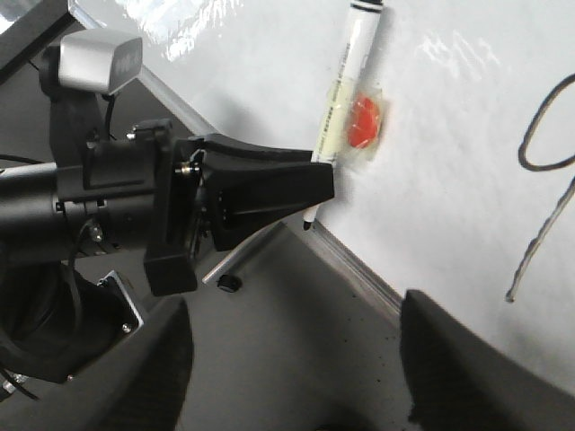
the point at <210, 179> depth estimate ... 0.216 meters
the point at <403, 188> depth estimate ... 0.239 meters
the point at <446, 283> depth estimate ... 0.227 meters
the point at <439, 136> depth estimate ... 0.218 meters
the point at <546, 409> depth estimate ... 0.063 meters
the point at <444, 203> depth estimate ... 0.221 meters
